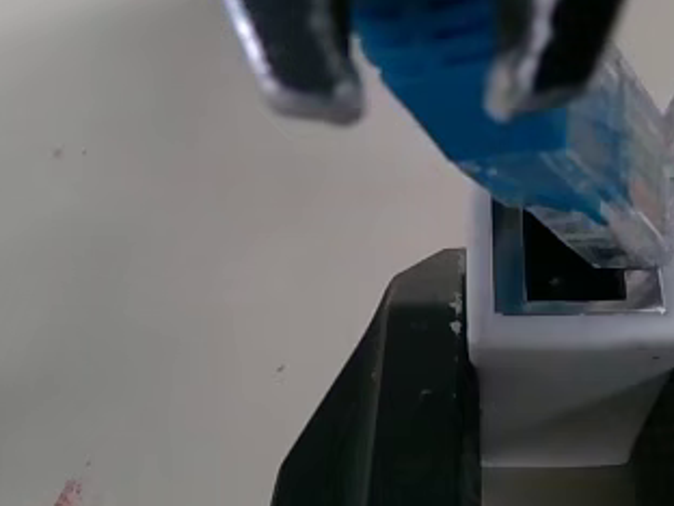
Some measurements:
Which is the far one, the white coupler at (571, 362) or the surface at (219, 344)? The surface at (219, 344).
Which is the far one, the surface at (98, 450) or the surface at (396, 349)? The surface at (98, 450).
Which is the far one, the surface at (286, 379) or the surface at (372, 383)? The surface at (286, 379).
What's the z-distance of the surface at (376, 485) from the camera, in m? 0.061 m.
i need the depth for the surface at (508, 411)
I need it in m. 0.077 m.
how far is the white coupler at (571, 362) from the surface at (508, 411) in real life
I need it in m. 0.010 m.
